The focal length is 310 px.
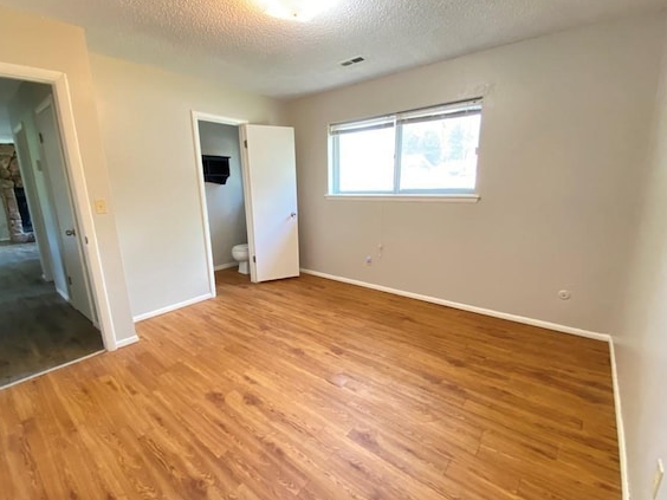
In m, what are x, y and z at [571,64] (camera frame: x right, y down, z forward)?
(1.73, -1.35, 2.34)

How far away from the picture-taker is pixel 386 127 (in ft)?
11.2

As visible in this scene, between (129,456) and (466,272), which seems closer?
(129,456)

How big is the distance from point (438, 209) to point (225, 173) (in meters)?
3.18

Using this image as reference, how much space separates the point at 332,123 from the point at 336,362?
9.12 feet

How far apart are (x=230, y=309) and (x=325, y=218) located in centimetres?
168

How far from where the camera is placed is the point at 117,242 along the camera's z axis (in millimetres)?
2407

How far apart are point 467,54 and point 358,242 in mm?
2111

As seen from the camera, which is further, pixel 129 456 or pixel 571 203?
pixel 571 203

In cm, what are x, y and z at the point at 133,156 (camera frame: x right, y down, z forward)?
(-184, -85, 280)

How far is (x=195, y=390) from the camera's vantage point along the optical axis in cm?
197

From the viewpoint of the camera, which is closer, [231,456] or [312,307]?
[231,456]

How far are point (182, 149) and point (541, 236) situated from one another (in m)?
3.42

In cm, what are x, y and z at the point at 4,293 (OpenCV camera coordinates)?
(-405, 54, 369)

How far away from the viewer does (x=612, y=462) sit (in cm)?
147

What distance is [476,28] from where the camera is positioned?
2253 mm

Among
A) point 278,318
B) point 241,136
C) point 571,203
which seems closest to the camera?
point 571,203

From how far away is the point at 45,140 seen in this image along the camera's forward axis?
106 inches

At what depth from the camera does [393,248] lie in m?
3.54

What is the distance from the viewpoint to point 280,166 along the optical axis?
154 inches

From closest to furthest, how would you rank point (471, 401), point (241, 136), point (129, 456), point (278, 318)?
point (129, 456)
point (471, 401)
point (278, 318)
point (241, 136)

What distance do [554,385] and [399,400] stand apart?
1.00 meters

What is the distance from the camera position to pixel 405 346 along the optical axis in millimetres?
2484
